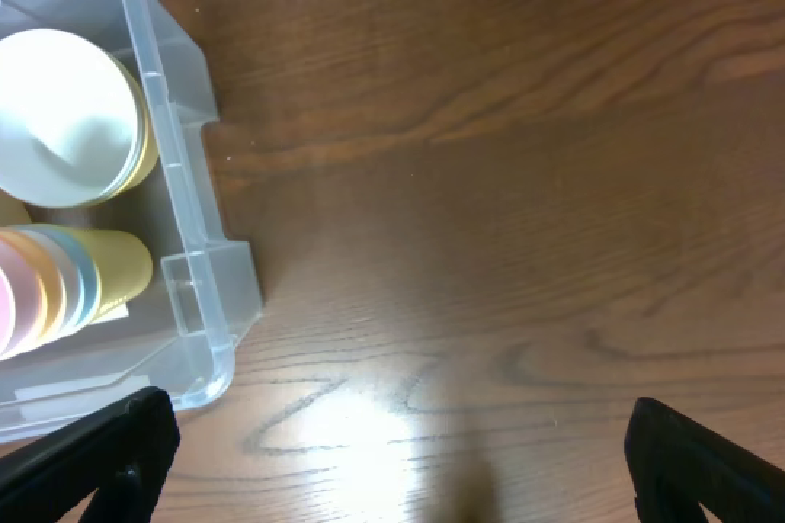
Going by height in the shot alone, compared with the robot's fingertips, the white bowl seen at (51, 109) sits higher.
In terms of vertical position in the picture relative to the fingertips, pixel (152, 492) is further down.
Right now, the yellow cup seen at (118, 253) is 32.4 centimeters from the gripper tips.
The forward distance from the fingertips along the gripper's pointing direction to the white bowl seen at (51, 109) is 27.9 centimeters.
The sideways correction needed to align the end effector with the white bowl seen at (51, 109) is 25.0 centimeters to the left.
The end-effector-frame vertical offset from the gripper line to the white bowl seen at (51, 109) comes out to 3.0 centimeters up.
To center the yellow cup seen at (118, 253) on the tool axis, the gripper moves 20.4 centimeters to the left and 6.8 centimeters down.
